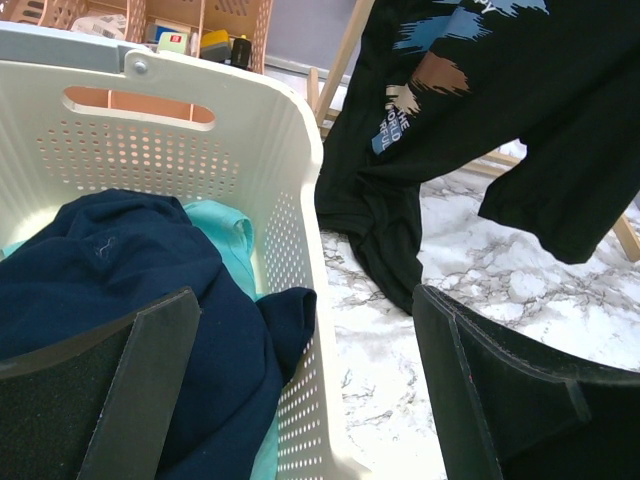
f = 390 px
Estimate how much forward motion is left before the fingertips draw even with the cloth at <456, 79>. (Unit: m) Looks like 0.32 m.
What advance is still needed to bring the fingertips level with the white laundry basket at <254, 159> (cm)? It's 22 cm.
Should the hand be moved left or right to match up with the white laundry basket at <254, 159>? Looks like left.
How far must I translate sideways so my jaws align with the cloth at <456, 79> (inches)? Roughly 6 in right for the cloth at <456, 79>.
